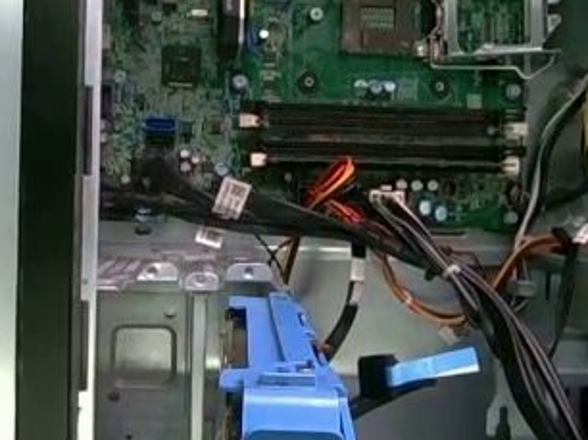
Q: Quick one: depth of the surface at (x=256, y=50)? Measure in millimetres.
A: 418mm.
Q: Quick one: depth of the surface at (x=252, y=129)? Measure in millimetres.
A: 411mm.
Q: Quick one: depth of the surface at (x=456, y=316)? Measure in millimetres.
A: 437mm.
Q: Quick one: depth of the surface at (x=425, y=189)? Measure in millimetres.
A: 432mm.
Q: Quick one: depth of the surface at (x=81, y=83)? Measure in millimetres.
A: 259mm.
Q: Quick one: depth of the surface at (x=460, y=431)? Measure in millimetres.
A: 462mm.
